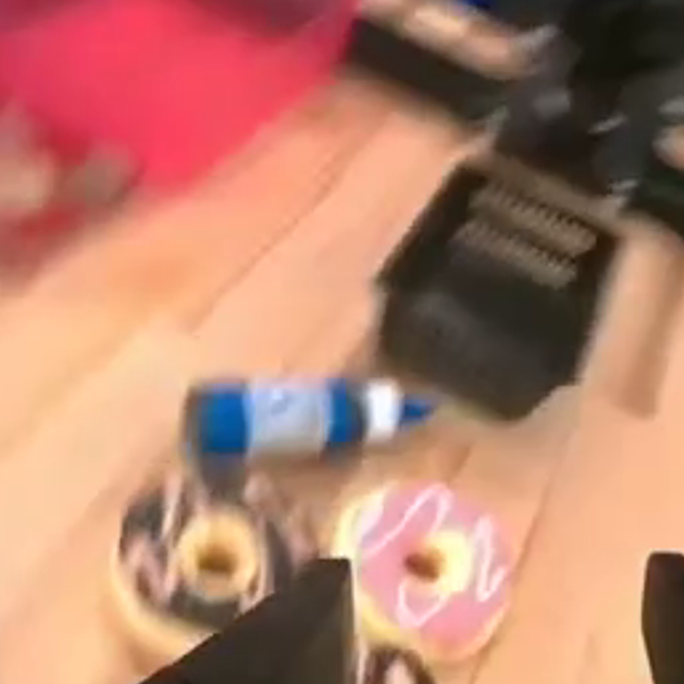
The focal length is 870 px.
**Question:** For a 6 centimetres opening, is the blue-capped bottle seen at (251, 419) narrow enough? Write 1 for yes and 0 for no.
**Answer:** 1

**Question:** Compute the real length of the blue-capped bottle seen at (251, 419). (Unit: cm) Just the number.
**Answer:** 11.8

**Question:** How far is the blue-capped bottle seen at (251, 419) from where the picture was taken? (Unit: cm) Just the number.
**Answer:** 37.9

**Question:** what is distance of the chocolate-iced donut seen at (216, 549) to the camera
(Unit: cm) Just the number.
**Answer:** 33.9

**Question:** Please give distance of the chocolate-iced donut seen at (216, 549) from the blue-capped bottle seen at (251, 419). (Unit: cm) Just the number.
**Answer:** 6.6

